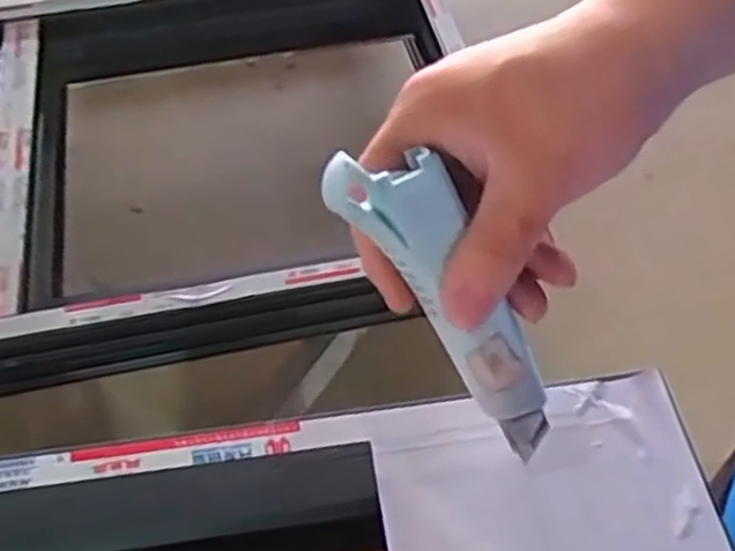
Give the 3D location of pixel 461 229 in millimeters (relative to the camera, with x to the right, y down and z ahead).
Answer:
(34, -17, 307)

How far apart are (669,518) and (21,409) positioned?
1.345 metres

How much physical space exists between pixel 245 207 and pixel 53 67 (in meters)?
0.493

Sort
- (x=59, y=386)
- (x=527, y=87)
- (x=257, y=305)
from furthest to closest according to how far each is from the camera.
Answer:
1. (x=59, y=386)
2. (x=257, y=305)
3. (x=527, y=87)

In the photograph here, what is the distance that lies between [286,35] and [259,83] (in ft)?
0.610

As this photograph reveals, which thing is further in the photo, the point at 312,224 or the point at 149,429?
the point at 312,224

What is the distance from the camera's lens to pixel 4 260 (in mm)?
1254

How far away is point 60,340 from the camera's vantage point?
4.010ft

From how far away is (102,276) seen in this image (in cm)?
179.2

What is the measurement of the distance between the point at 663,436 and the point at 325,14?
164.8 centimetres

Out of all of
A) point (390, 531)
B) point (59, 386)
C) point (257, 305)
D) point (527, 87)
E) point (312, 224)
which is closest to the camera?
point (527, 87)

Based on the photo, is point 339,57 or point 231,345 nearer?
point 231,345

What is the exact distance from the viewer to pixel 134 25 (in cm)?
175.5

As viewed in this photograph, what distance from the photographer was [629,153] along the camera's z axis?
0.302 m

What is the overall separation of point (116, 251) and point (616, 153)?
1628mm

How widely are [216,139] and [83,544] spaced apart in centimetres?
166.6

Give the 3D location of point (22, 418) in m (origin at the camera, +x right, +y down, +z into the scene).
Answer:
(-0.604, 0.251, 1.506)

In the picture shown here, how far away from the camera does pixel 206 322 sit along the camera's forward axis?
1274 millimetres

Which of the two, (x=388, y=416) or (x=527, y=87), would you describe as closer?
(x=527, y=87)

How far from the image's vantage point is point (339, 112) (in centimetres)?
207.9

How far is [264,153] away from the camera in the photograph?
2.016 meters

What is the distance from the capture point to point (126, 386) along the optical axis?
146.4 centimetres

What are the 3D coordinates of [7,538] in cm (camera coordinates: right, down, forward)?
(-15.9, 11.7, 38.1)
